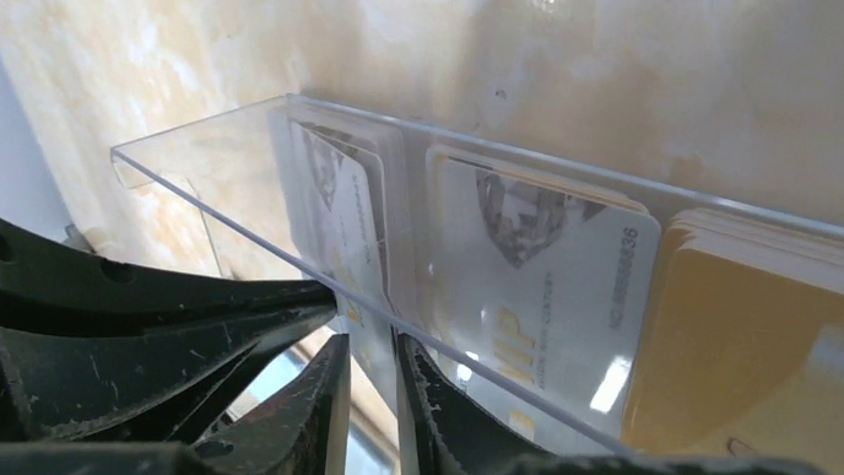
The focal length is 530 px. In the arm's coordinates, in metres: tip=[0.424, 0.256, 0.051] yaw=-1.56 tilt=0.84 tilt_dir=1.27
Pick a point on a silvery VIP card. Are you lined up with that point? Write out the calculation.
Silvery VIP card: at (544, 253)
Spot straight below the gripper: (439, 299)
Gap right in the image ≈ 0.030 m
Gap up in the image ≈ 0.032 m
Image right, in the arm's axes = (cos(yaw), sin(yaw)) = (cos(-1.56), sin(-1.56)) = (0.011, -1.000)
Image up, in the arm's axes = (-sin(yaw), cos(yaw)) = (1.000, 0.011)
Move = gap right * image right + gap up * image up = 0.030 * (0.011, -1.000) + 0.032 * (1.000, 0.011) = (0.032, -0.030) m
Target = tip + move = (0.424, 0.256) + (0.032, -0.030) = (0.456, 0.226) m
Distance to move = sqrt(0.032^2 + (-0.030)^2) = 0.044 m
Lined up (within 0.02 m)? 0.044 >= 0.02, so no
